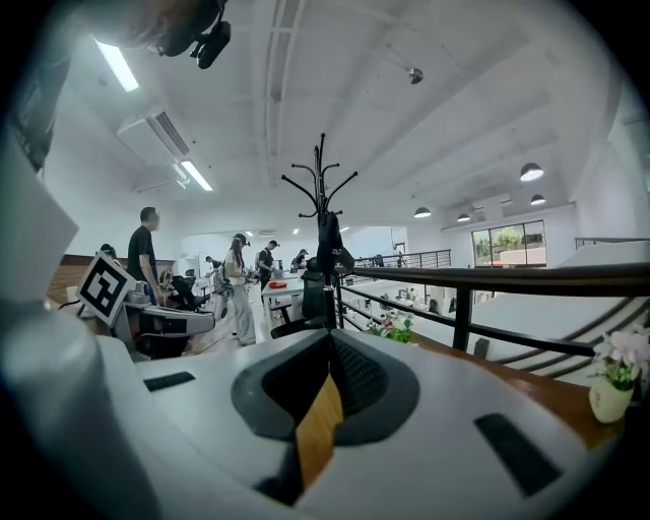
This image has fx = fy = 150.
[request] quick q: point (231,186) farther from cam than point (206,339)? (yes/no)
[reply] Yes
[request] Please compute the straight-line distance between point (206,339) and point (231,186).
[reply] Close to 376 centimeters.
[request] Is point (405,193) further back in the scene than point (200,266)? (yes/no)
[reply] Yes
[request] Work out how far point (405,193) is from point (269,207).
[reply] 434 centimeters or so.
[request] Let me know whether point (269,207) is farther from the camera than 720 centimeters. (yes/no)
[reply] No
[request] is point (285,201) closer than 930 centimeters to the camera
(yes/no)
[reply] Yes
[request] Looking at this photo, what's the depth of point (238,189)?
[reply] Roughly 370 centimeters from the viewpoint.
